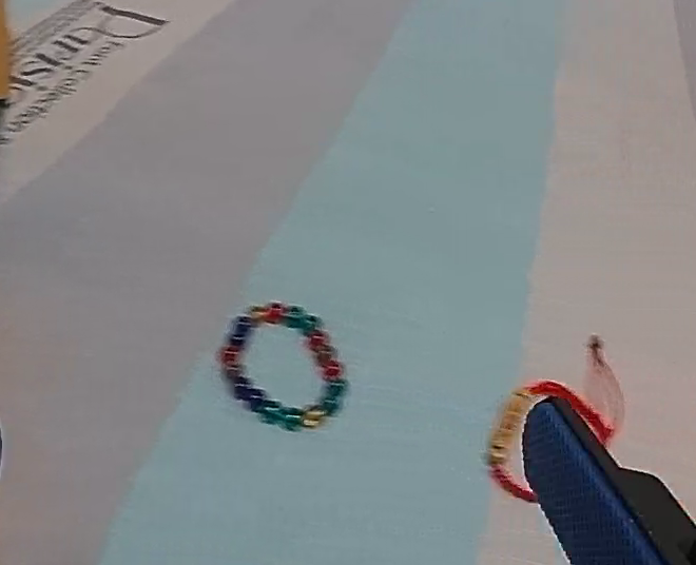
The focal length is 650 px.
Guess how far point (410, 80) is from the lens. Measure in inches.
~19.3 in
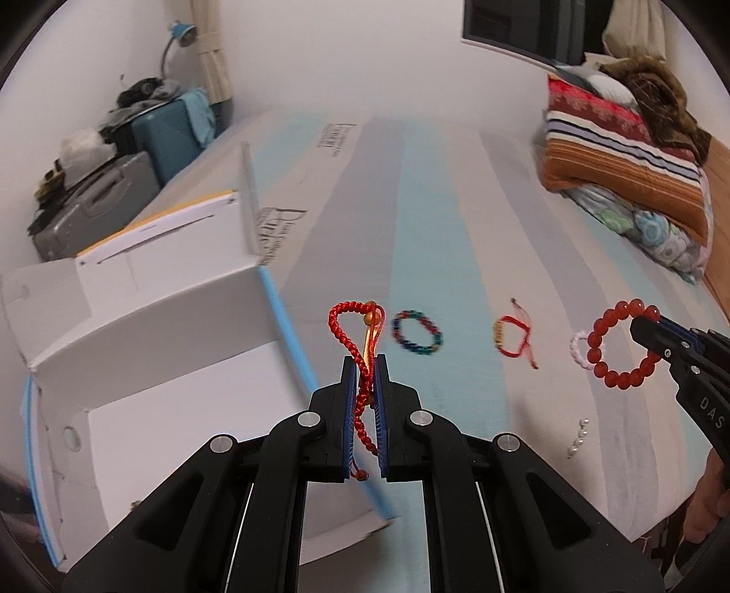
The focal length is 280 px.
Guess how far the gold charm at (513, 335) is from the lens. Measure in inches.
~13.4 in
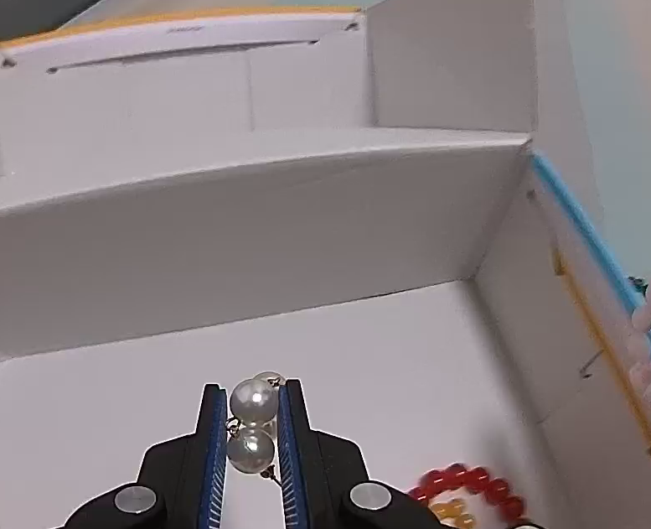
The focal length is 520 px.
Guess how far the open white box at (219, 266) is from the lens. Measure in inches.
~10.6 in
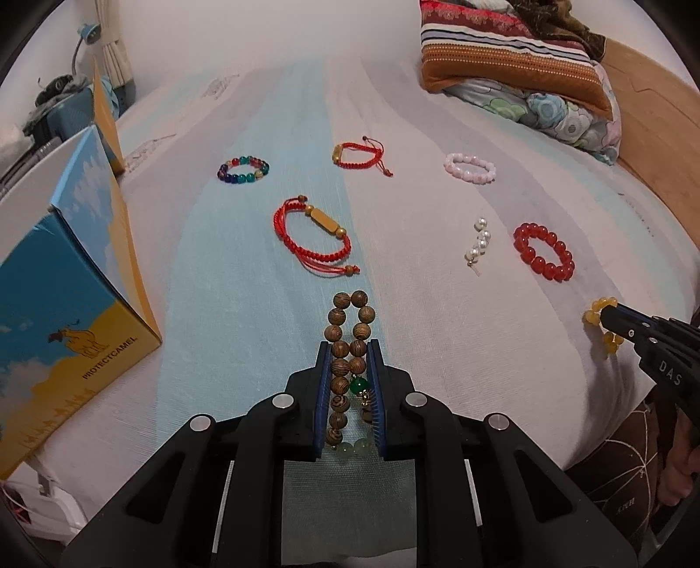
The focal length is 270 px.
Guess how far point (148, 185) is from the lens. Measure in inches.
~10.4 in
